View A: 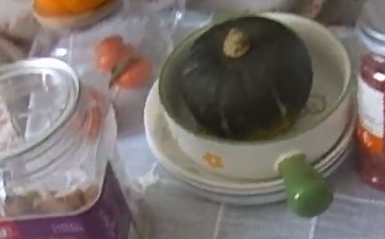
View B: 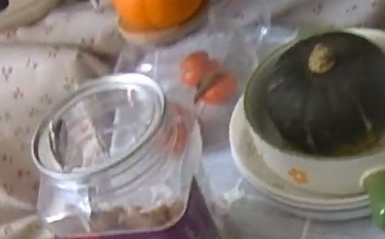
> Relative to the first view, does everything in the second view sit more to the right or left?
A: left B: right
B
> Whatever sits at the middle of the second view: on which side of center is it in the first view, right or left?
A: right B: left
B
